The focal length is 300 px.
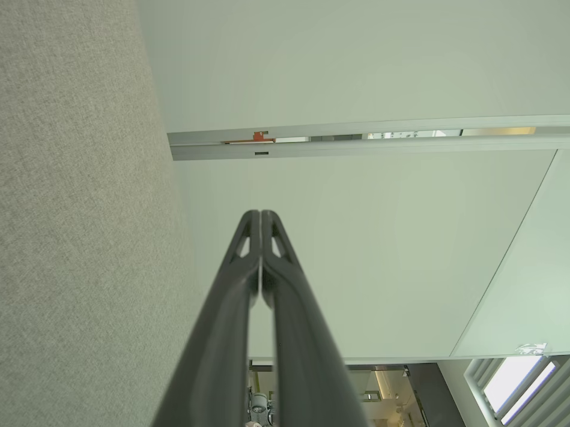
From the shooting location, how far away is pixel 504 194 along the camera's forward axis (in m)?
0.840

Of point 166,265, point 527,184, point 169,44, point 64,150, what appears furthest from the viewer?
point 527,184

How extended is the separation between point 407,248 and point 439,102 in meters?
0.435

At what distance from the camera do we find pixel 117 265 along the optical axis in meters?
0.244

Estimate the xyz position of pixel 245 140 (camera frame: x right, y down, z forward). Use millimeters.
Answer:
(-99, -185, 725)

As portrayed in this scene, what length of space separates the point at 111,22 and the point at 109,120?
95mm

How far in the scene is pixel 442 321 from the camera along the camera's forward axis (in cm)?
114.9

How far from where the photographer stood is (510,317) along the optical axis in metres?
1.137

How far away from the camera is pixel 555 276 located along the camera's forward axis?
1021 mm

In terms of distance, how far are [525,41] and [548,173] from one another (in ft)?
1.163

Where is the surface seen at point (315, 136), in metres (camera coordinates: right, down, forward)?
(0.074, -0.190, 0.728)

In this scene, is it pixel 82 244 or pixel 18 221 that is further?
pixel 82 244

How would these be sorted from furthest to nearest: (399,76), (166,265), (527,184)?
(527,184) → (399,76) → (166,265)

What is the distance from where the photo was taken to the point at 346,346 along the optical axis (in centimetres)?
123.9

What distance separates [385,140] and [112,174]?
2.169 feet

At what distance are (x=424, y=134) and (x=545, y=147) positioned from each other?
296 mm

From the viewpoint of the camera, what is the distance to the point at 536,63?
2.154 ft

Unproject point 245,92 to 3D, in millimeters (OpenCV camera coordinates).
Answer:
(-89, -278, 658)

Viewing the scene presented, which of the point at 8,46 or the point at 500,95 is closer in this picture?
the point at 8,46

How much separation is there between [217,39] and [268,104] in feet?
0.578

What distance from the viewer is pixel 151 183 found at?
31.6 cm

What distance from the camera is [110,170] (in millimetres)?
236

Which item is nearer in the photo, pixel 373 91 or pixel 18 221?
pixel 18 221
